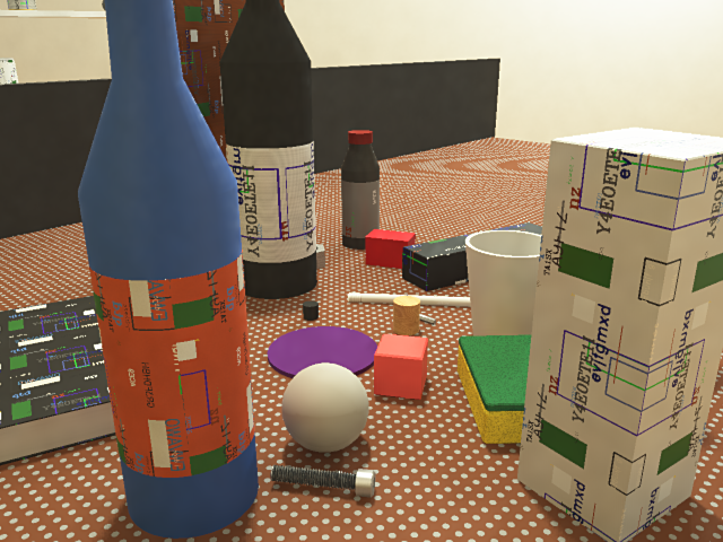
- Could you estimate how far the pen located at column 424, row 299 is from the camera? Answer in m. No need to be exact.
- 0.64 m
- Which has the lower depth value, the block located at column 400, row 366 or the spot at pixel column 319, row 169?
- The block located at column 400, row 366
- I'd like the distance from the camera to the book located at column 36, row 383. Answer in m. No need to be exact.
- 0.45 m
